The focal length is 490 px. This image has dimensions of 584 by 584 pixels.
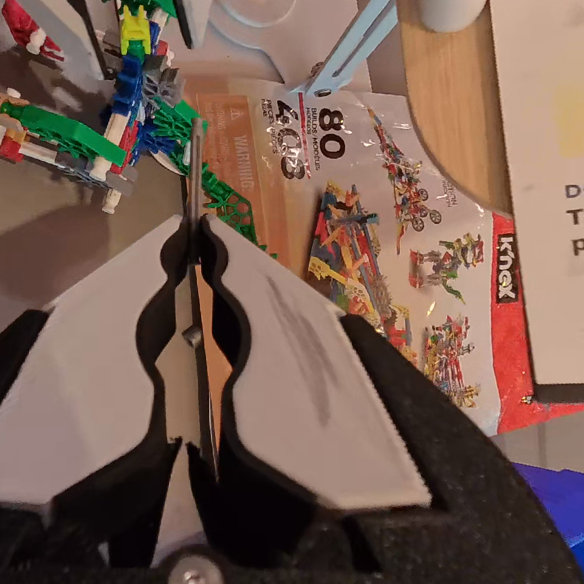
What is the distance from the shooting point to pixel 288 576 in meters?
0.06

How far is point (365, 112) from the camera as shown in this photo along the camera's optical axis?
13.34 inches

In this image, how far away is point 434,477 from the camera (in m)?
0.07

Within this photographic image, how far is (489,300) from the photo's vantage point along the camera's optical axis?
0.41m

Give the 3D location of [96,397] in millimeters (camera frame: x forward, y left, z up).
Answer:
(74, 32, -17)

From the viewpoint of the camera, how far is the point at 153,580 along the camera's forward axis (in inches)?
2.01

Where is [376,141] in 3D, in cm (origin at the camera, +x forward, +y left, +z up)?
(34.6, -5.2, 10.3)

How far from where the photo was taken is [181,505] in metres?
0.27

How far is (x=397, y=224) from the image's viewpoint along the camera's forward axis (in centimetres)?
35.3

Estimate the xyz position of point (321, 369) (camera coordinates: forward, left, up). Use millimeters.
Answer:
(86, -4, -13)

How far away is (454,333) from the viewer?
0.38m

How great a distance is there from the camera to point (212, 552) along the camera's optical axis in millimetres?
258
